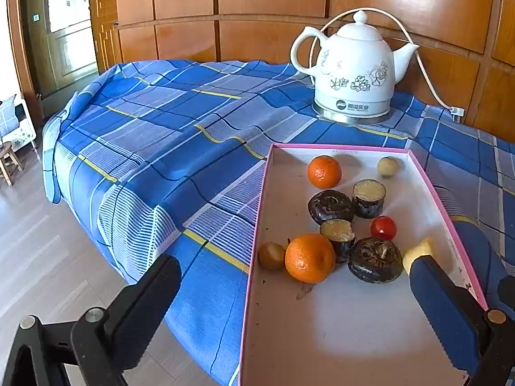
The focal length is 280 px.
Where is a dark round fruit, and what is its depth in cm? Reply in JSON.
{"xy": [330, 203], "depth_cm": 26.7}
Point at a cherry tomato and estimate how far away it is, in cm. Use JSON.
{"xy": [382, 225], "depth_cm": 24.7}
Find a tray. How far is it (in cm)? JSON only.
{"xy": [350, 351], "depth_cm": 17.2}
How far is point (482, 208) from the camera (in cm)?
30.8
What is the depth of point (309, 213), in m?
0.290
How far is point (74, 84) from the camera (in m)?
2.811
